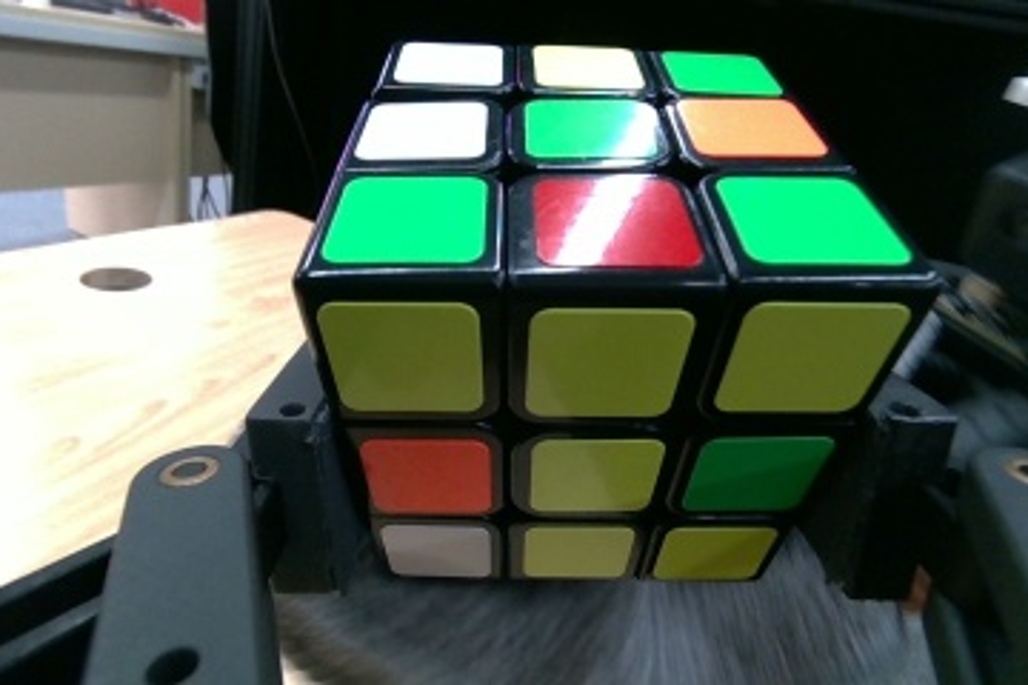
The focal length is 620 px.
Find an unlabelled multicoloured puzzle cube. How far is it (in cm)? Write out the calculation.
Position in the image: (583, 318)
Edge pixels: (304, 311), (926, 311)
Size in pixels = 926 − 304 = 622 px
Actual size ≈ 6.5 cm
Depth = focal length × actual size / size in pixels = 620 × 6.5 / 622 = 6.5 cm
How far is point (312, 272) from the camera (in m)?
0.06
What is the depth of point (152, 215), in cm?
180.0
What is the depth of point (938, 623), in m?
0.07
